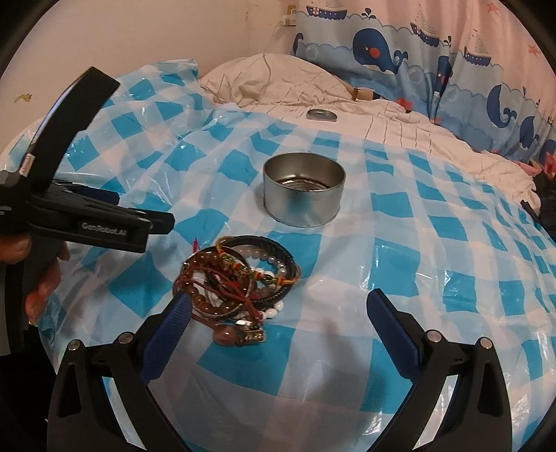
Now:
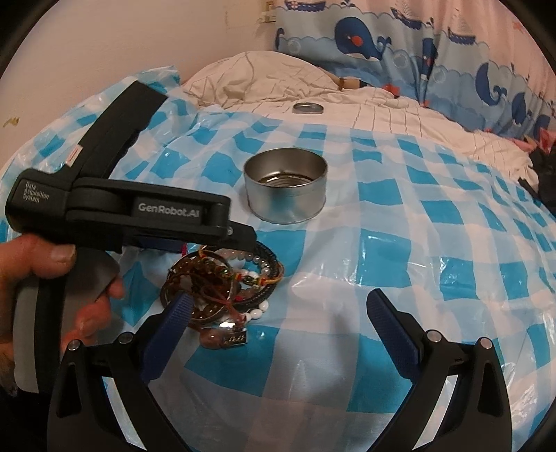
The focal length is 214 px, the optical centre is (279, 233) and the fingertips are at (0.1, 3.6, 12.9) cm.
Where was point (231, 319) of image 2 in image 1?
[248, 317]
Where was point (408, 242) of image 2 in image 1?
[417, 253]
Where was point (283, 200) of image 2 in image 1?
[301, 204]
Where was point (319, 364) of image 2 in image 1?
[334, 365]
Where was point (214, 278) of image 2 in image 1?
[229, 275]
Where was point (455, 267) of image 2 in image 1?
[458, 281]
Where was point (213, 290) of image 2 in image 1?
[231, 287]
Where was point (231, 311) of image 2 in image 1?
[249, 308]
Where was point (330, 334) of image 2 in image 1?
[344, 336]
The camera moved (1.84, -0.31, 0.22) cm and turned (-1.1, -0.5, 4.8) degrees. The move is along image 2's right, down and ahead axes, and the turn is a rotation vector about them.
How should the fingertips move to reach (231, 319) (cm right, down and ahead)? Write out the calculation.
Match in image 1: (248, 317)
Lens distortion: too large to triangulate
Depth ≈ 14.2 cm
Right of the camera ≈ -3.4 cm
Down from the camera ≈ 6.1 cm
Offset = (right, down, depth) - fingertips = (-3.4, 6.1, 14.2) - (0.1, 3.6, 12.9) = (-3.5, 2.5, 1.3) cm
Between the fingers? no
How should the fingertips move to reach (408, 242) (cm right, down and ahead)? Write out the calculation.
Match in image 1: (417, 253)
Lens distortion: too large to triangulate
Depth ≈ 18.4 cm
Right of the camera ≈ 12.8 cm
Down from the camera ≈ 0.9 cm
Offset = (right, down, depth) - fingertips = (12.8, 0.9, 18.4) - (0.1, 3.6, 12.9) = (12.7, -2.7, 5.5) cm
Between the fingers? no
